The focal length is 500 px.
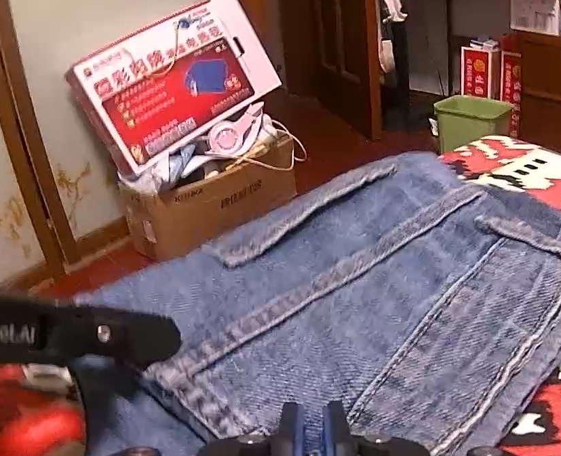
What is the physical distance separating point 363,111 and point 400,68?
0.781 feet

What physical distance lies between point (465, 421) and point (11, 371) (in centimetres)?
22.1

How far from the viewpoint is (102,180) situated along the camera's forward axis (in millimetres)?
1391

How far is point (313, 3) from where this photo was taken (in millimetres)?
2342

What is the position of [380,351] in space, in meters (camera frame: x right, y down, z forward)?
(0.037, 0.045, 0.179)

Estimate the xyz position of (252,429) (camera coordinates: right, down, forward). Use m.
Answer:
(-0.010, 0.066, 0.156)

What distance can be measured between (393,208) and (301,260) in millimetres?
66

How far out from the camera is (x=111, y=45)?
3.910 ft

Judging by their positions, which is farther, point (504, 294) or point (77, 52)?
point (77, 52)

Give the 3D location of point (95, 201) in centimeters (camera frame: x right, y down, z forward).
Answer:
(-53.5, -8.6, 139.5)

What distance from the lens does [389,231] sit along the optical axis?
9.74 inches

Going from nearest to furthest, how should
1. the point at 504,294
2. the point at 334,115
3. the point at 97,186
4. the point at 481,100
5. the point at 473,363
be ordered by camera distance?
the point at 473,363
the point at 504,294
the point at 97,186
the point at 481,100
the point at 334,115

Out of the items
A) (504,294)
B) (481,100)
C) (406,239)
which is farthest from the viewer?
(481,100)

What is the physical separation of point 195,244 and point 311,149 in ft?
2.645

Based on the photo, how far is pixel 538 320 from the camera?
183mm

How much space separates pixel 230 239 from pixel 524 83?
1.579 m

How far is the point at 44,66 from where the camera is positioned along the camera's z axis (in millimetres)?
1177

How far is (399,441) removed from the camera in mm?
91

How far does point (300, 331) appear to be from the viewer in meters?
0.192

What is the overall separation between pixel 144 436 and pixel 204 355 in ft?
0.128

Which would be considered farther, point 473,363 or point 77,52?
point 77,52

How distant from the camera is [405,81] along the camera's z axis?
1.946m

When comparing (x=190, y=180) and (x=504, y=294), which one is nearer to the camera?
(x=504, y=294)
